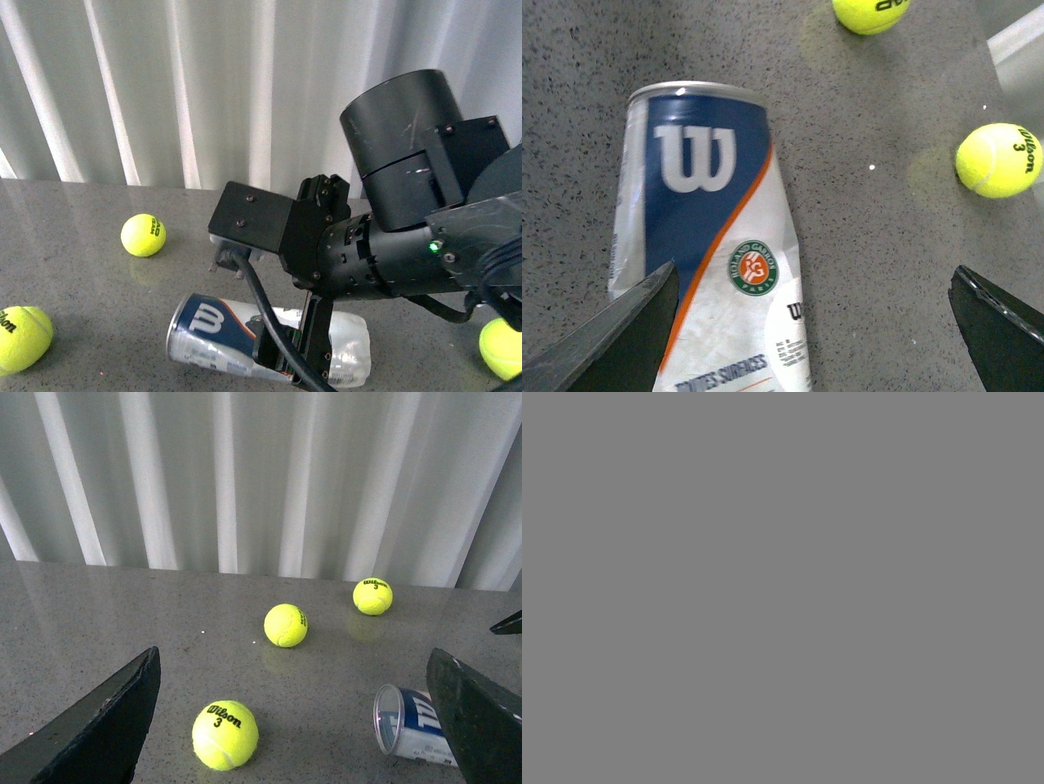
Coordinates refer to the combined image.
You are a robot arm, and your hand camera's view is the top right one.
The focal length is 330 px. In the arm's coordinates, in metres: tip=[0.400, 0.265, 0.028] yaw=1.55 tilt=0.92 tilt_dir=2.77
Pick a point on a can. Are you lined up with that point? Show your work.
Can: pixel (705, 245)
Going straight down, the gripper lands at: (738, 284)
Gap right in the image ≈ -0.018 m
Gap up in the image ≈ 0.018 m
Image right, in the arm's axes = (cos(yaw), sin(yaw)) = (cos(1.55), sin(1.55)) = (0.021, 1.000)
Image up, in the arm's axes = (-sin(yaw), cos(yaw)) = (-1.000, 0.021)
Move = gap right × image right + gap up × image up = -0.018 × (0.021, 1.000) + 0.018 × (-1.000, 0.021) = (-0.018, -0.018) m
New position = tip + move = (0.400, 0.265) + (-0.018, -0.018) = (0.382, 0.247) m
Distance to move = √((-0.018)² + (-0.018)²) = 0.025 m
Lined up (within 0.02 m)? 0.025 ≥ 0.02, so no
